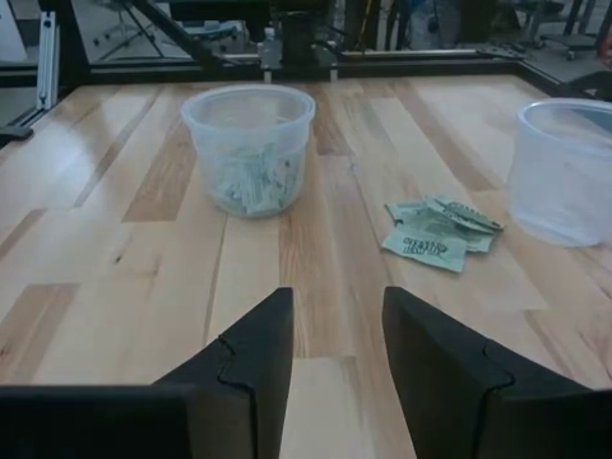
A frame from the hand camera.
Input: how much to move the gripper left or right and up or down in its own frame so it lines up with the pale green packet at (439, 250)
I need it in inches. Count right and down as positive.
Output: [3.7, 2.7]
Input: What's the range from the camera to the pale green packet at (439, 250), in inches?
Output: 12.3
